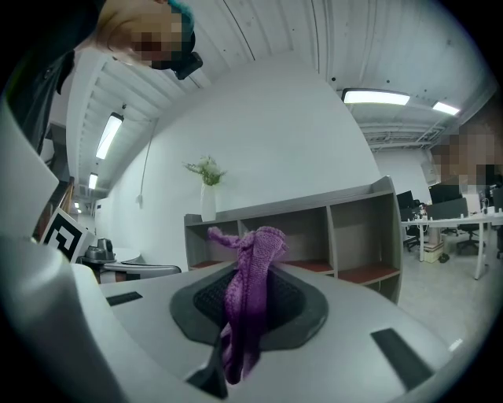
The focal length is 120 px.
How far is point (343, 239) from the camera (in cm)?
40.2
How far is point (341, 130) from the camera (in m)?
0.471
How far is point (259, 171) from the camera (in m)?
0.588
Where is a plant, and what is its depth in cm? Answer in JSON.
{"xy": [207, 167], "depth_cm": 53.2}
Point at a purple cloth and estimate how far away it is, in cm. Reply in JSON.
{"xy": [262, 245], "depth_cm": 8.6}
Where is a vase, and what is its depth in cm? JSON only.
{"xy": [208, 208], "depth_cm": 53.2}
